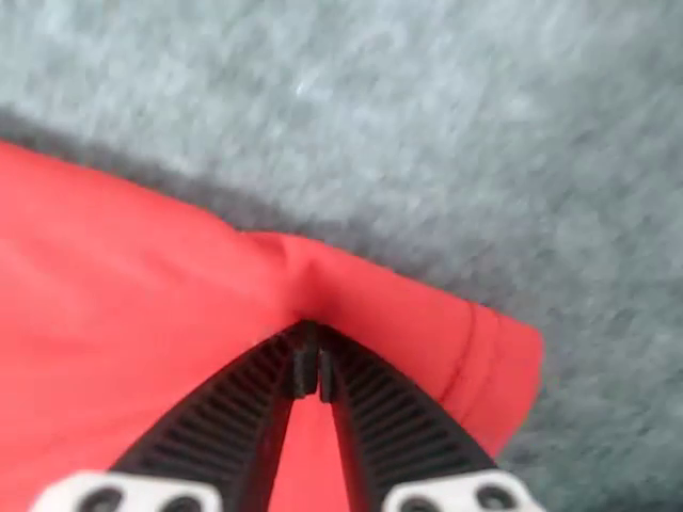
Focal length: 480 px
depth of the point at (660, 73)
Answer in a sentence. The point at (660, 73) has a depth from the camera of 4.2 inches.
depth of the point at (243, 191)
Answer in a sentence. The point at (243, 191) has a depth from the camera of 4.3 inches.
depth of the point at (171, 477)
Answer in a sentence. The point at (171, 477) has a depth from the camera of 3.1 inches.
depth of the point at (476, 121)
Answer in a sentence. The point at (476, 121) has a depth from the camera of 4.2 inches.
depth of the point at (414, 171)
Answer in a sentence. The point at (414, 171) has a depth from the camera of 4.3 inches.
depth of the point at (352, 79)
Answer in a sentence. The point at (352, 79) has a depth from the camera of 4.0 inches.
